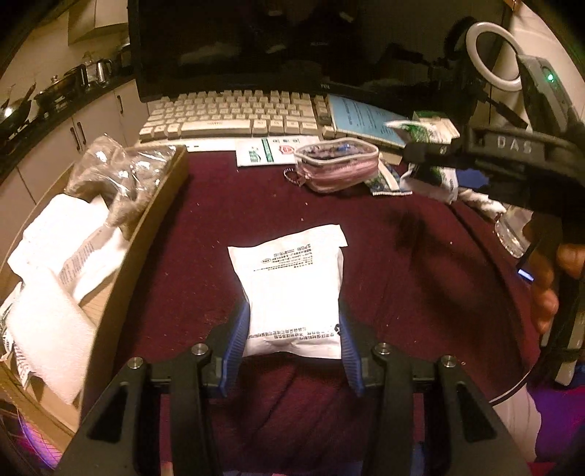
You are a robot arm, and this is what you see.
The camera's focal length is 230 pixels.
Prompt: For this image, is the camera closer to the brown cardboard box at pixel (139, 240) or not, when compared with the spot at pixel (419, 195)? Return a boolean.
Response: true

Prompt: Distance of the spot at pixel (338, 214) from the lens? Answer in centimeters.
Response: 22.2 cm

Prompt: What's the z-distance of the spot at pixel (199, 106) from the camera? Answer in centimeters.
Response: 29.6 cm

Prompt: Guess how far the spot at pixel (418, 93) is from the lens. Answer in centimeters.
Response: 31.7 cm

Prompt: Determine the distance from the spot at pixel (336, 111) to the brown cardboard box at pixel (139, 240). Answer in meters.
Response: 0.335 m

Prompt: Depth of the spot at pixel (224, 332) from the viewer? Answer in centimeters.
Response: 8.4 cm

